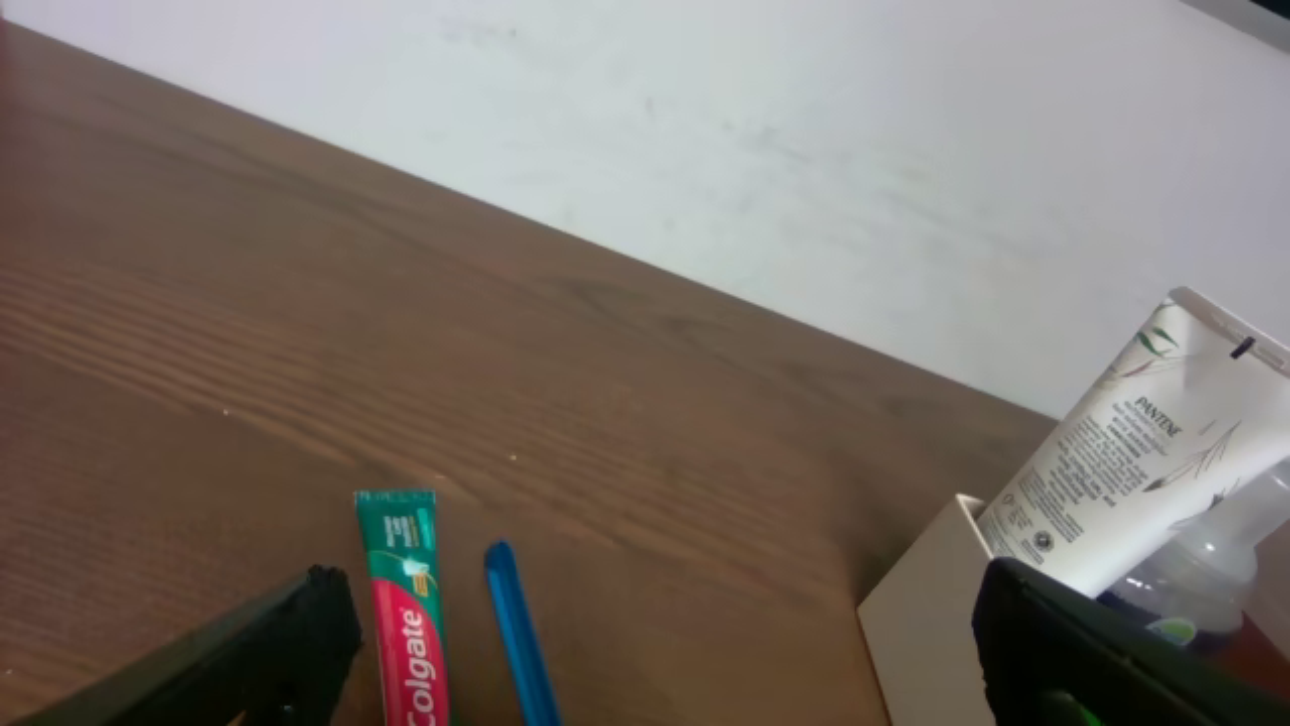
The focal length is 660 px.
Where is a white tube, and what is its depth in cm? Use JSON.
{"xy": [1176, 430], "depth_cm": 23.0}
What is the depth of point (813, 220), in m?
0.584
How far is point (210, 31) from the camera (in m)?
0.523
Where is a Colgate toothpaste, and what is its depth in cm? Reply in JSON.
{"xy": [396, 513], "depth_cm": 27.2}
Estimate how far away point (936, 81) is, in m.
0.519
